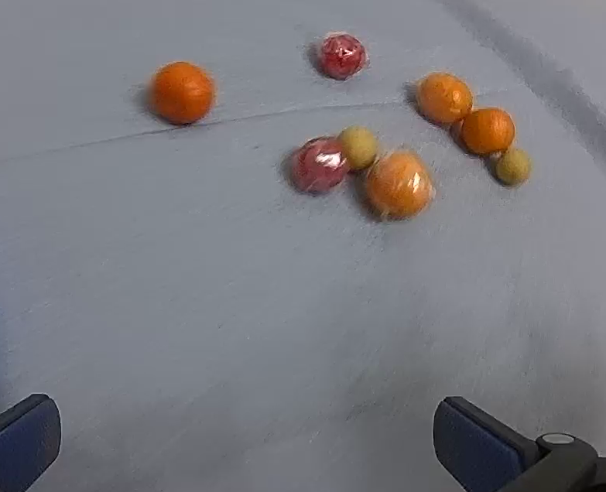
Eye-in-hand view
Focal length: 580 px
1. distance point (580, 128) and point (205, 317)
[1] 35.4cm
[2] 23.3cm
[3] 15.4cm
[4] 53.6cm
[1]
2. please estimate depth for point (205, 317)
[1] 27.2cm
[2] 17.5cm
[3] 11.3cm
[1]
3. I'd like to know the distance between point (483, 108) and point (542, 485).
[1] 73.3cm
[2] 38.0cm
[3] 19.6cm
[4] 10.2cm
[2]
